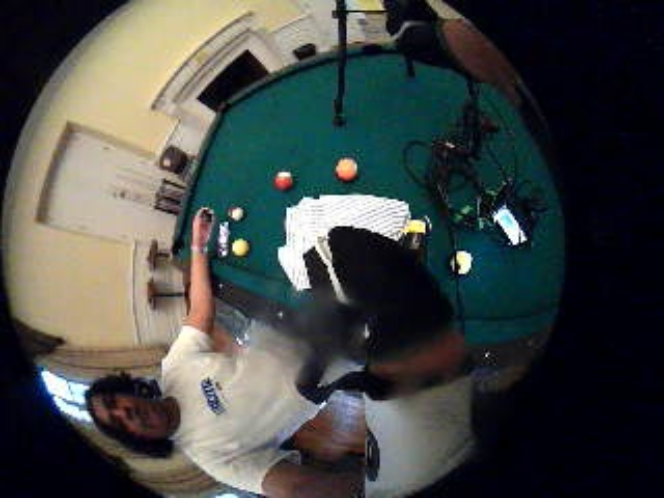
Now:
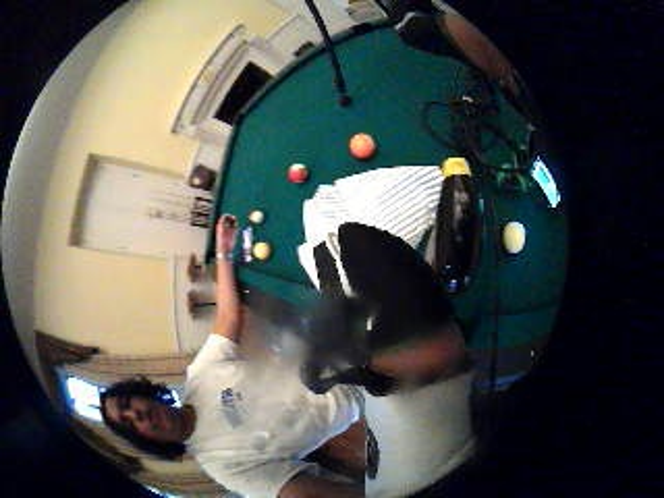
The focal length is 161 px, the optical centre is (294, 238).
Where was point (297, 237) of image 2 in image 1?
[278, 239]
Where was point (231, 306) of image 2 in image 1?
[204, 299]
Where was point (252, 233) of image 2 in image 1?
[228, 228]
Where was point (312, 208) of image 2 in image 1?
[294, 216]
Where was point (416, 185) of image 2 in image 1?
[388, 214]
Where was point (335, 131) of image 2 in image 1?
[323, 146]
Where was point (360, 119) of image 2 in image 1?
[348, 140]
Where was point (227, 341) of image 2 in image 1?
[200, 333]
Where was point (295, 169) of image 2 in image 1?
[282, 176]
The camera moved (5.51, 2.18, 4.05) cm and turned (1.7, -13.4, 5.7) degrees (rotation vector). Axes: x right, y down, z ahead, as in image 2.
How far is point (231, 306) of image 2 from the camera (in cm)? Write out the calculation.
Match in image 1: (204, 299)
Lens distortion: too large to triangulate
Depth ≈ 56.8 cm
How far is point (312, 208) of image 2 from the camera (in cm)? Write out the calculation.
Match in image 1: (294, 216)
Lens distortion: small
Without the rotation = (294, 216) rotated by (-1.7, 13.4, -5.7) degrees = (330, 219)
Shift in x = 330 − 312 = 18 px
Pixels from centre = 330 − 294 = 36 px
Depth = (focal length × move right − pixels from centre × move ahead) / shift = (161 × 5.51 − 36 × 4.05) / 18 = (887.11 − 145.8) / 18 = 741.31 / 18 = 41.2 cm
